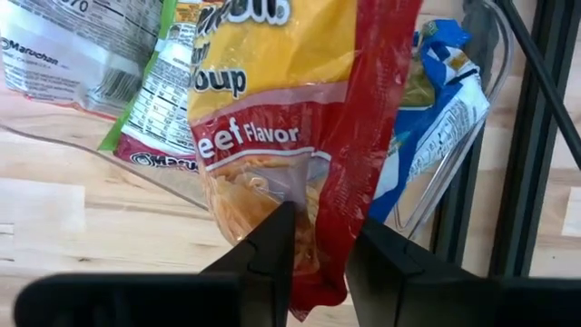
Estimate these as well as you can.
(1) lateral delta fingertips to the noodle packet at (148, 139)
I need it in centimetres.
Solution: Left 10 centimetres
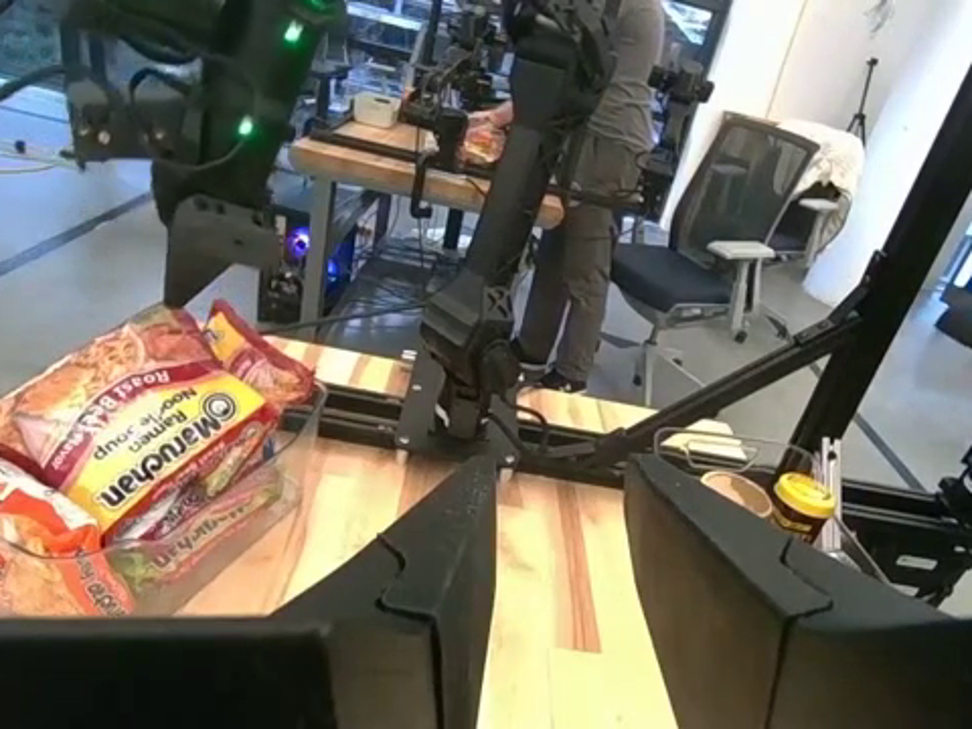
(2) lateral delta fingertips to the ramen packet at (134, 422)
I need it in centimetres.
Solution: Left 24 centimetres
